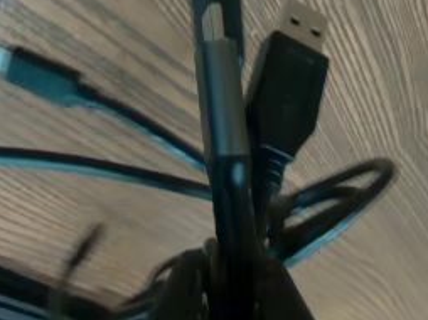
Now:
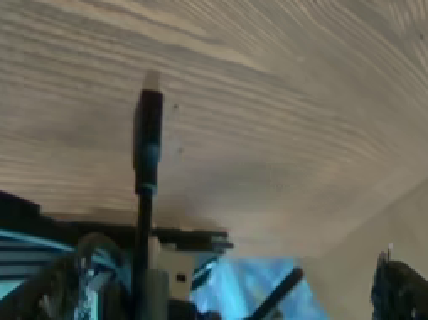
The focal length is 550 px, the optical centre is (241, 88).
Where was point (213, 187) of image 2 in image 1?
hidden
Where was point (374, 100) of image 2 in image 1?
[407, 252]
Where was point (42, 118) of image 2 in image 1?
[91, 184]
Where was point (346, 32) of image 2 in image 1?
[400, 178]
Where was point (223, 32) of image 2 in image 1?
hidden
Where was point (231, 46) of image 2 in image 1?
hidden
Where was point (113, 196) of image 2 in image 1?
[125, 280]
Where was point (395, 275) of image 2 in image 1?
on the gripper
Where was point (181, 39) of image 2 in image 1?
hidden
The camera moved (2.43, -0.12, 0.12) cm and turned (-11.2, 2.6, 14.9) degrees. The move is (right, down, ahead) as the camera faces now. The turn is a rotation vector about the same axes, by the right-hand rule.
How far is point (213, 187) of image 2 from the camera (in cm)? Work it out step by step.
In image 1: hidden, so can't triangulate
Depth by eye ≈ 53.1 cm
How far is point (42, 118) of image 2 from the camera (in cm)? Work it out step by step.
In image 1: (91, 184)
Lens distortion: small
Without the rotation = (91, 184) rotated by (11.2, -2.6, -14.9) degrees = (83, 115)
Shift in x = 83 - 42 = 41 px
Pixels from centre = 83 - 241 = -158 px
Depth = (focal length × move right - pixels from centre × move ahead) / shift = (550 × 2.43 - (-158) × 0.12) / 41 = (1336.5 - (-18.96)) / 41 = 1355.46 / 41 = 33.1 cm
